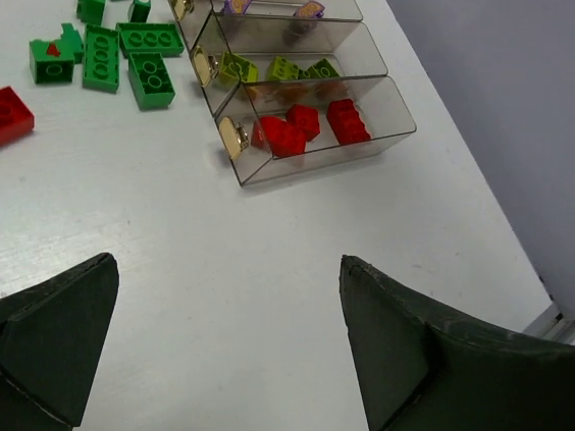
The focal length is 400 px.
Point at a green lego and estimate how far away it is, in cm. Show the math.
Location: (102, 41)
Opposite edges: (84, 58), (118, 58)
Span in the image = 118 - 84 = 34 px
Actual span ~ 3.2 cm
Distance = focal length * actual span / span in the image = 400 * 3.2 / 34 = 37.6 cm
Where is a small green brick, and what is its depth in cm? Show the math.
Location: (70, 34)
Opposite edges: (63, 23), (82, 56)
Span in the image = sqrt((82 - 63)**2 + (56 - 23)**2) = 38 px
Actual span ~ 3.5 cm
Distance = focal length * actual span / span in the image = 400 * 3.5 / 38 = 36.8 cm
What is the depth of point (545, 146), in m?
0.58
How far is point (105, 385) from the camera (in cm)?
29.5
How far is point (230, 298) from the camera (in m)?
0.36
